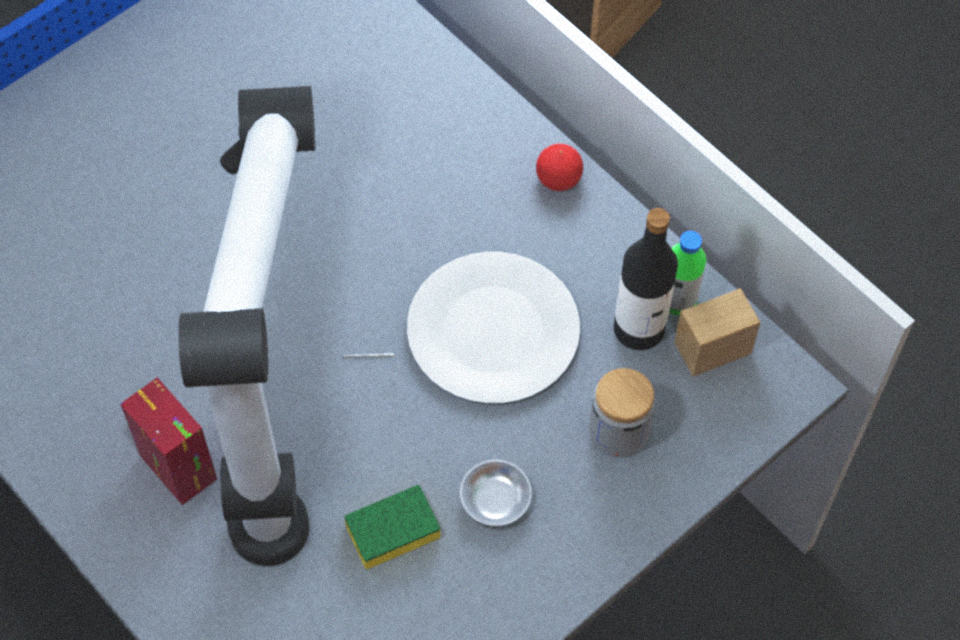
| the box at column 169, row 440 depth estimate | 2.32 metres |
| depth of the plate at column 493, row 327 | 2.60 metres |
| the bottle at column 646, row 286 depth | 2.42 metres |
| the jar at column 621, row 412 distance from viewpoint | 2.40 metres |
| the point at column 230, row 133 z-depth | 2.77 metres |
